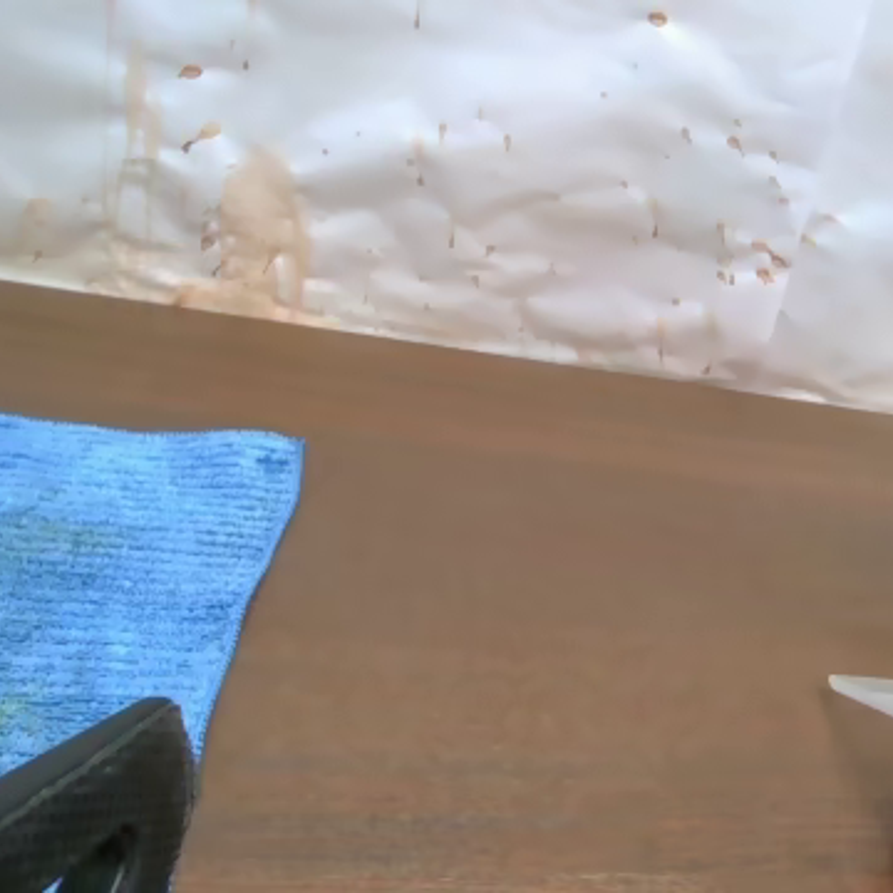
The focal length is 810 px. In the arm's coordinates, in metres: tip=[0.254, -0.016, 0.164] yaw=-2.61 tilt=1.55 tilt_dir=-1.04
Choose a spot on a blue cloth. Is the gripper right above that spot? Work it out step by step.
Blue cloth: pixel (28, 556)
Going straight down, the gripper lands: below the picture
Gap right in the picture ≈ -0.205 m
Gap up in the picture ≈ 0.191 m
Picture right, in the arm's axes = (cos(yaw), sin(yaw)) = (cos(-2.61), sin(-2.61)) = (-0.862, -0.507)
Picture up, in the arm's axes = (-sin(yaw), cos(yaw)) = (0.507, -0.862)
Move = gap right × picture right + gap up × picture up = -0.205 × (-0.862, -0.507) + 0.191 × (0.507, -0.862) = (0.274, -0.061) m
Goal = tip + move = (0.254, -0.016) + (0.274, -0.061) = (0.528, -0.077) m
Distance to move = √(0.274² + (-0.061)²) = 0.281 m
Lined up (within 0.02 m)? 0.281 ≥ 0.02, so no
